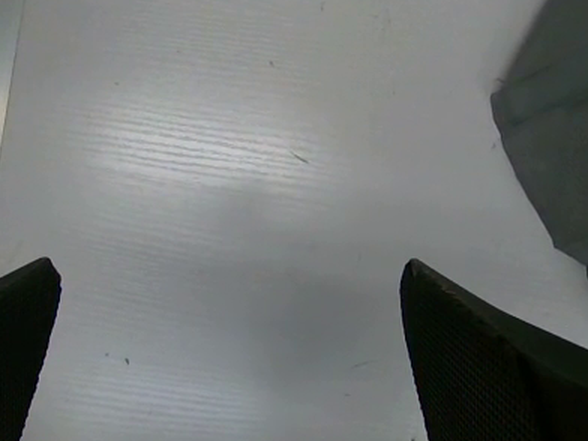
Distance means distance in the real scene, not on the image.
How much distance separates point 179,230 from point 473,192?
176mm

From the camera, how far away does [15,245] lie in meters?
0.335

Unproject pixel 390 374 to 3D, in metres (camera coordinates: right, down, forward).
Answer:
(0.057, 0.091, 0.359)

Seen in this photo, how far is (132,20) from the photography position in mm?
335

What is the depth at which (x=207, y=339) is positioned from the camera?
0.348m

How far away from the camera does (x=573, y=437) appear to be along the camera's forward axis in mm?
72

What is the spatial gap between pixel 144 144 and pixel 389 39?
0.157 m

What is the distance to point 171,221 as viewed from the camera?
0.343 metres

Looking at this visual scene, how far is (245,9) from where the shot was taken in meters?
0.341

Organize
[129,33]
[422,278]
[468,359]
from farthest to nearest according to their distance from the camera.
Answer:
[129,33], [422,278], [468,359]

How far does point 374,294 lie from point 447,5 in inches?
6.96

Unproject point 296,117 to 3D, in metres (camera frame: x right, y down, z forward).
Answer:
(0.001, -0.060, 0.346)

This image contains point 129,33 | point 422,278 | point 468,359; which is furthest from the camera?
point 129,33

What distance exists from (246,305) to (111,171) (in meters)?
0.112

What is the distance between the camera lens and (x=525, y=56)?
35.4 centimetres

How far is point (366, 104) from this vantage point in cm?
35.0

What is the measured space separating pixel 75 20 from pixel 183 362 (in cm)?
21.1

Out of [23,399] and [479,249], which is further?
[479,249]

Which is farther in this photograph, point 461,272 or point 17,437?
point 461,272

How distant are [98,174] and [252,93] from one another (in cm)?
10.2

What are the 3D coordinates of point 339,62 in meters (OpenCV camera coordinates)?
(0.027, -0.093, 0.347)

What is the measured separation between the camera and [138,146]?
1.112 ft

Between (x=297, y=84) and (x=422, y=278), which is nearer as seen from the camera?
(x=422, y=278)
